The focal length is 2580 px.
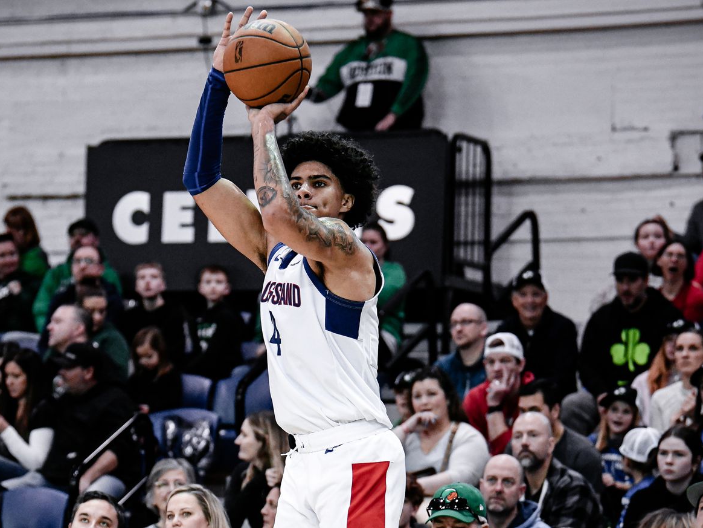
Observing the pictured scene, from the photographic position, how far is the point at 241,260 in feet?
79.2

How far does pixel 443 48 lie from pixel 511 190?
1693mm

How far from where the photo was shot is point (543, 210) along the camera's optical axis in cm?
2582

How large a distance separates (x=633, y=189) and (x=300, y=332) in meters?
16.8

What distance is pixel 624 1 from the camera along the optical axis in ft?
83.9

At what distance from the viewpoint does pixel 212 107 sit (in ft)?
30.9

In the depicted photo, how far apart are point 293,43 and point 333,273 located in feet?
3.34

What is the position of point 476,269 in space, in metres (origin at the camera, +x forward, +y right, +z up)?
(24.15, 1.17, -0.05)

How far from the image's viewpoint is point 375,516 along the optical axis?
861 cm

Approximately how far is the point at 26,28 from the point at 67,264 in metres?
6.60

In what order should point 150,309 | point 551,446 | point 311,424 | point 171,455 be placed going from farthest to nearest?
point 150,309
point 171,455
point 551,446
point 311,424

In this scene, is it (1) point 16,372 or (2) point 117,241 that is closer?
(1) point 16,372

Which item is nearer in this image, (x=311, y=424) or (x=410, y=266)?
(x=311, y=424)

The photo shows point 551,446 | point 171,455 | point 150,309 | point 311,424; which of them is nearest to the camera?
point 311,424

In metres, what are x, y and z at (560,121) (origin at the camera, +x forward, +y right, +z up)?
(25.85, 2.10, 1.43)

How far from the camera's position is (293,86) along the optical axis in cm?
926

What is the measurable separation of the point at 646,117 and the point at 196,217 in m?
4.51

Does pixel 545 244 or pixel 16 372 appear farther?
pixel 545 244

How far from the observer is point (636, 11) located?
83.3ft

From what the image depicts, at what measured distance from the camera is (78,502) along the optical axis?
14.1 m

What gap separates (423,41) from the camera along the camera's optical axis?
26503 millimetres

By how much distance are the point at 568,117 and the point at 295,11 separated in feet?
11.2

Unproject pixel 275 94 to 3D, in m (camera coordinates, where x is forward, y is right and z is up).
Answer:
(9.16, -0.27, 0.60)
